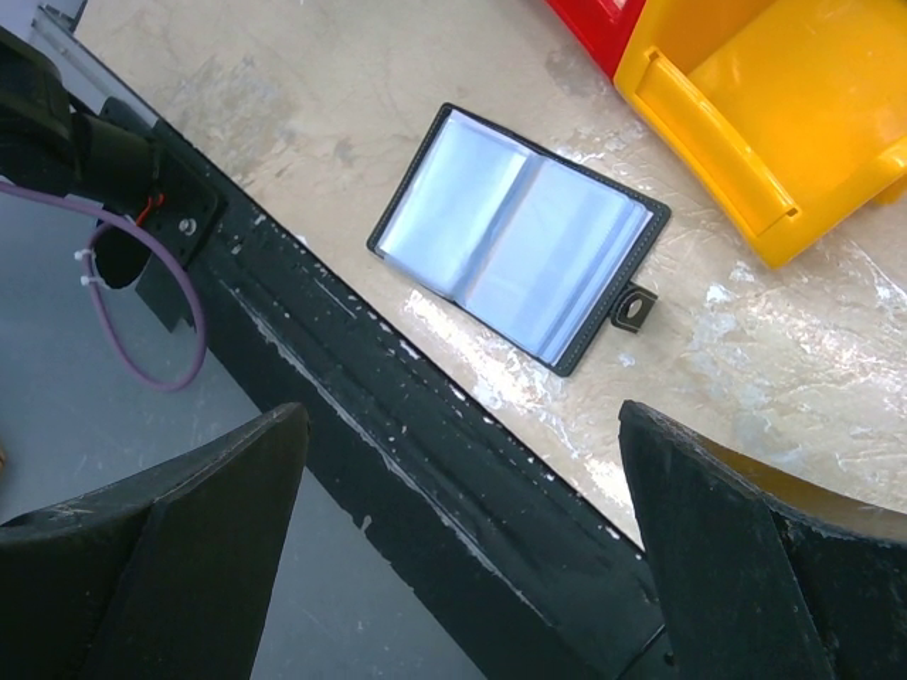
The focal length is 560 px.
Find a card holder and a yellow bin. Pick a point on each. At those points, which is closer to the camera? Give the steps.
Card holder: pixel (527, 240), depth ≈ 30.5 cm
Yellow bin: pixel (775, 95), depth ≈ 25.8 cm
Depths: 25.8 < 30.5
Answer: yellow bin
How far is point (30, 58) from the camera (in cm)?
36.3
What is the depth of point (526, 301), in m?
0.303
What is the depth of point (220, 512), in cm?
9.8
